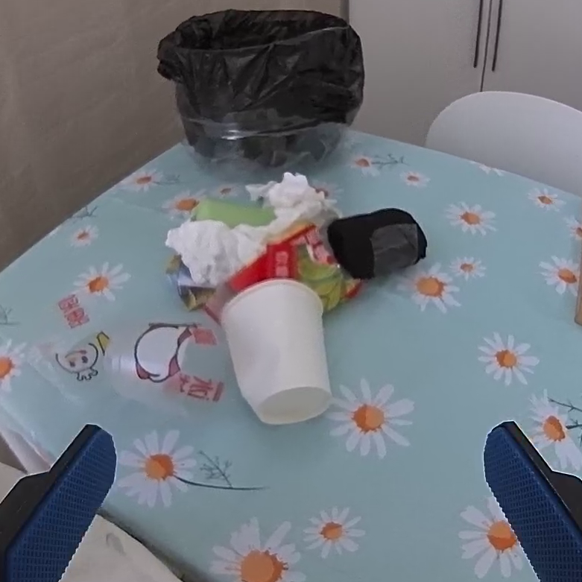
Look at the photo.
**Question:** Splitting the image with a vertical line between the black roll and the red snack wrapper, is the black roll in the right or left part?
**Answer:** Right.

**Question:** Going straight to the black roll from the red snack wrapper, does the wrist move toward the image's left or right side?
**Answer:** Right.

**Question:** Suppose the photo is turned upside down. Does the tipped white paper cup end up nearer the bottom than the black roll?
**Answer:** No.

